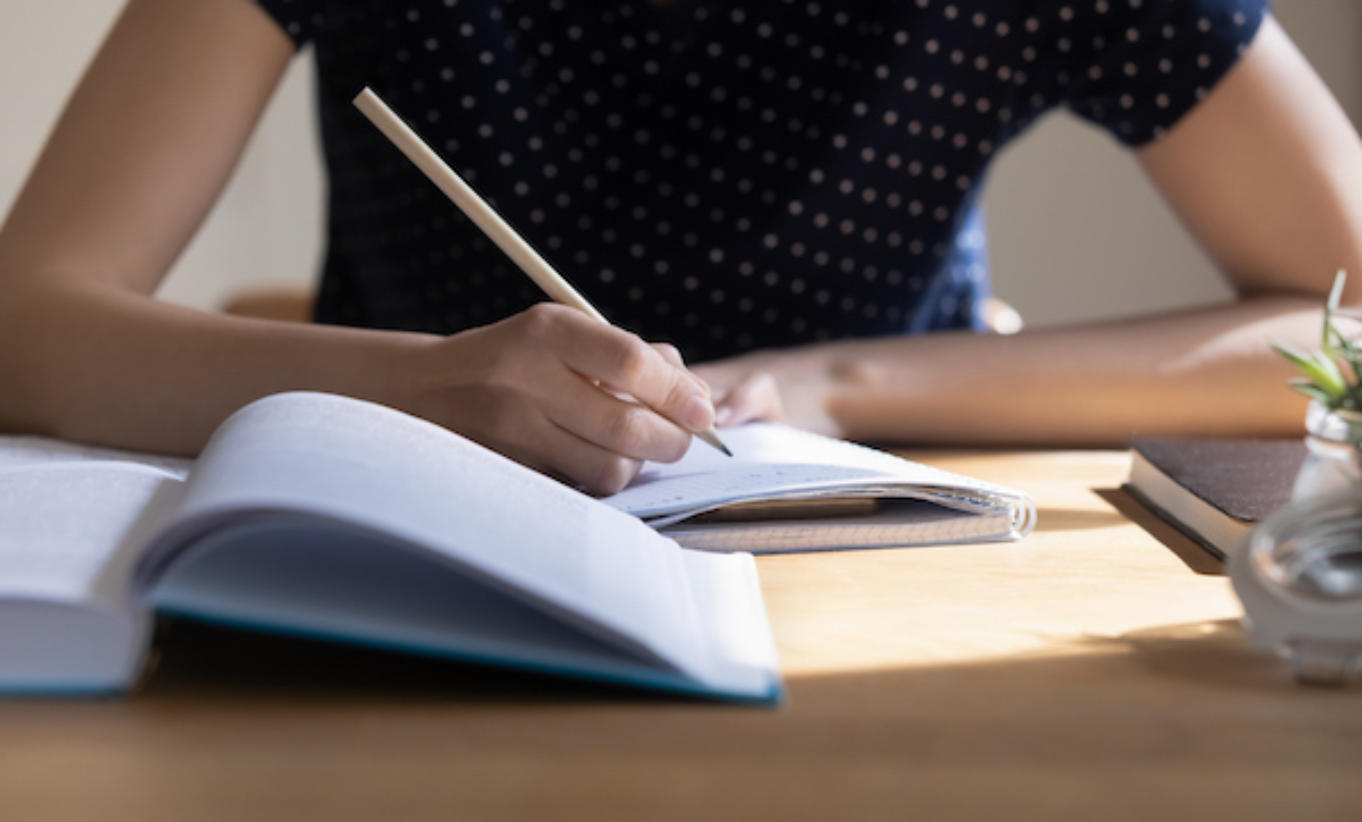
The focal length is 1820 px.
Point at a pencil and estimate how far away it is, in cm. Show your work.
Pixel: (486, 219)
Opposite edges: (359, 96), (732, 455)
Apparent size = sqrt((732 - 359)^2 + (455 - 96)^2) = 518 px
Actual size: about 18.3 cm
Depth = focal length * actual size / apparent size = 1820 * 18.3 / 518 = 64.3 cm
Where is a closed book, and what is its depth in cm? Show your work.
Pixel: (1213, 484)
Opposite edges: (1124, 487), (1295, 482)
Apparent size = sqrt((1295 - 1124)^2 + (487 - 482)^2) = 171 px
Actual size: about 5.9 cm
Depth = focal length * actual size / apparent size = 1820 * 5.9 / 171 = 62.8 cm
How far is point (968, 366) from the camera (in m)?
0.815
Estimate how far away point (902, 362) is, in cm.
81.7
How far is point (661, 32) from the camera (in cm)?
94.2
